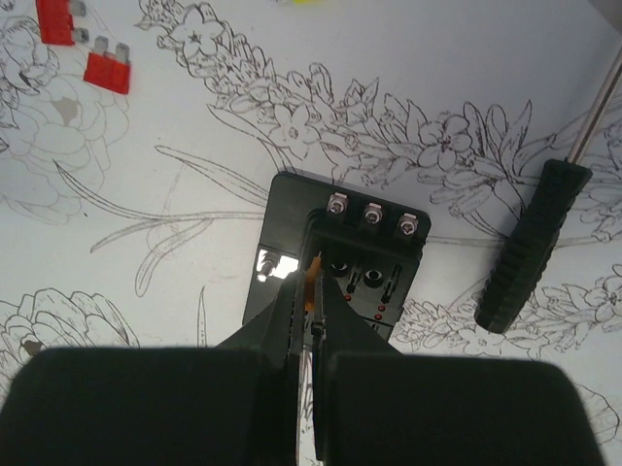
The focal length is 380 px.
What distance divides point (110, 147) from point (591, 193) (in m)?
0.209

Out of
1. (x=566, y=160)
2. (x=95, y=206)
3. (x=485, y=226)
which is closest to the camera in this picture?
(x=566, y=160)

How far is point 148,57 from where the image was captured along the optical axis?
0.523 feet

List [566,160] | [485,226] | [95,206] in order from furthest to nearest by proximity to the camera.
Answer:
1. [95,206]
2. [485,226]
3. [566,160]

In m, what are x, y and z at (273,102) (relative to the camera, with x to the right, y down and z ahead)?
(-0.017, -0.055, 0.158)

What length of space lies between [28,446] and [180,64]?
160mm

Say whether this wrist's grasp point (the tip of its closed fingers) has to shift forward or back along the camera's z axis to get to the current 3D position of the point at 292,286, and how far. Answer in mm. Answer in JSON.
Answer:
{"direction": "back", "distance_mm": 27}

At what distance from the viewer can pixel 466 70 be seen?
142mm

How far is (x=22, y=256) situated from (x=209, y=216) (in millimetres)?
118

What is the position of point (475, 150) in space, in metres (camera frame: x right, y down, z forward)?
(0.065, -0.034, 0.152)

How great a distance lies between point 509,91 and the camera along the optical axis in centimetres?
14.2

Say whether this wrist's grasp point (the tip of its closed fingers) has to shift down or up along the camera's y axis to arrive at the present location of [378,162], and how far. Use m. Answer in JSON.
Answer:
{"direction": "up", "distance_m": 0.048}

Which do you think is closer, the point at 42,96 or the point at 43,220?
the point at 42,96

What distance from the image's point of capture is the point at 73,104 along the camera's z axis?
0.172 meters

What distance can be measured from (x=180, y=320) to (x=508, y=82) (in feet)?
0.627

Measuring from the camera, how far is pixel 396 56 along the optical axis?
14.4 centimetres

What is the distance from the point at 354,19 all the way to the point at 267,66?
0.124 ft

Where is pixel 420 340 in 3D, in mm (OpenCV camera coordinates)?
(52, 52, 188)

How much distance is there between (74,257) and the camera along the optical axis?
0.670 feet

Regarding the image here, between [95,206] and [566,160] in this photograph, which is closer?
[566,160]

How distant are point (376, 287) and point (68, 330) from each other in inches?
7.35

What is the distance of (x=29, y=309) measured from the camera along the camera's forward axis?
224mm

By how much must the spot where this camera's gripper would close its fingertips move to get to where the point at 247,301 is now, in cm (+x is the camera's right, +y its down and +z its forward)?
(-2.8, 1.5, 4.2)

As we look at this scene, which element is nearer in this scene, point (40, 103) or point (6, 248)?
point (40, 103)

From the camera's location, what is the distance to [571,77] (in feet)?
0.450

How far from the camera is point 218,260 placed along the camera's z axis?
0.190 meters

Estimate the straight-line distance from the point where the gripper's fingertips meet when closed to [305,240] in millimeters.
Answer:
20
